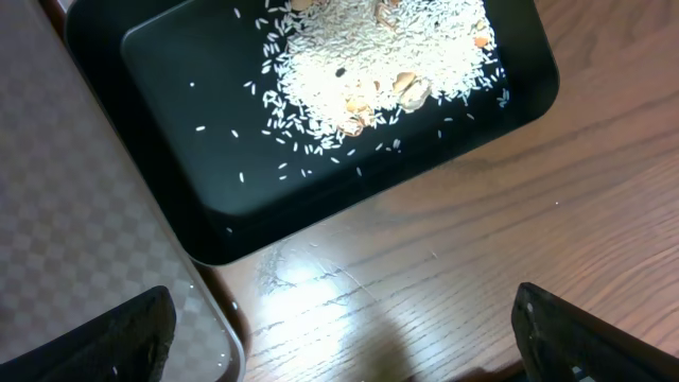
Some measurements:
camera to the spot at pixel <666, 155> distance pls I'd estimate 10.9 inches.
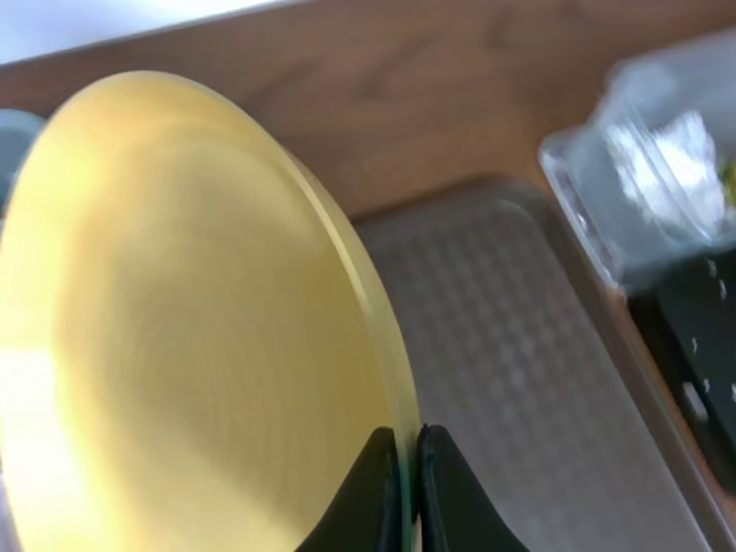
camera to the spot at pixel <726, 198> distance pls I'd estimate 14.9 inches.
